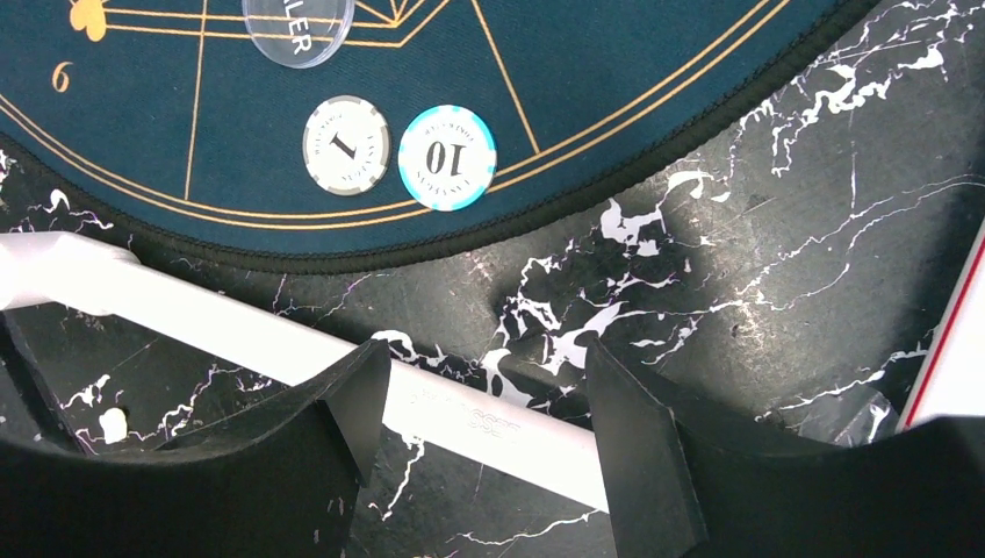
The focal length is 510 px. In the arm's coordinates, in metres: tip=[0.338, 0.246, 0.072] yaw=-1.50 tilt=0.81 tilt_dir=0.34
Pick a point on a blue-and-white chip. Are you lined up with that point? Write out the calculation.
Blue-and-white chip: at (446, 157)
Going straight down, the gripper lands at: (524, 318)
Gap right in the picture: about -0.030 m
Gap up in the picture: about 0.063 m
Picture right, in the arm's axes = (cos(yaw), sin(yaw)) = (cos(-1.50), sin(-1.50)) = (0.071, -0.997)
Picture up, in the arm's axes = (-sin(yaw), cos(yaw)) = (0.997, 0.071)
Move = gap right * picture right + gap up * picture up = -0.030 * (0.071, -0.997) + 0.063 * (0.997, 0.071) = (0.061, 0.034) m
Goal = tip + move = (0.338, 0.246) + (0.061, 0.034) = (0.399, 0.280) m
Length of the move = sqrt(0.061^2 + 0.034^2) = 0.070 m
Lined up (within 0.02 m)? 0.070 >= 0.02, so no
